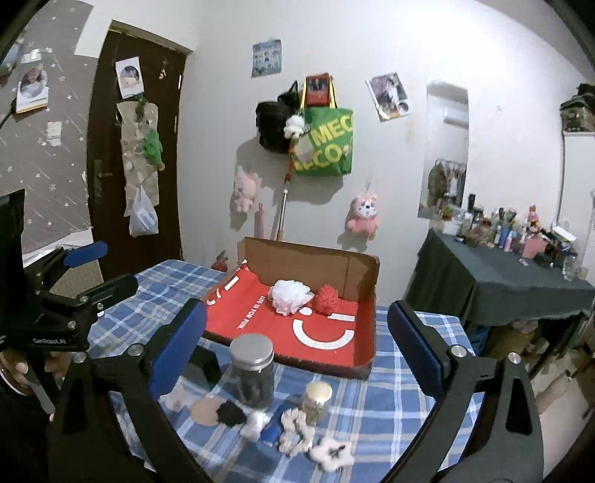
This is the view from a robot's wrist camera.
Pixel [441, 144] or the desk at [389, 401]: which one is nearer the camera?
The desk at [389, 401] is nearer.

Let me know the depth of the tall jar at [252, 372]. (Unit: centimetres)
It's roughly 24.5 centimetres from the lens.

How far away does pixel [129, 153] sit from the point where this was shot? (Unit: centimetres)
Close to 109.1 centimetres.

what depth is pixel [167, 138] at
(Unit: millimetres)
1412 millimetres or so.

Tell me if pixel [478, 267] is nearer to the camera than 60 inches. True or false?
True.

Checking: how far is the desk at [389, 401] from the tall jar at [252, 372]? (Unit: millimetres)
It comes to 239 millimetres.

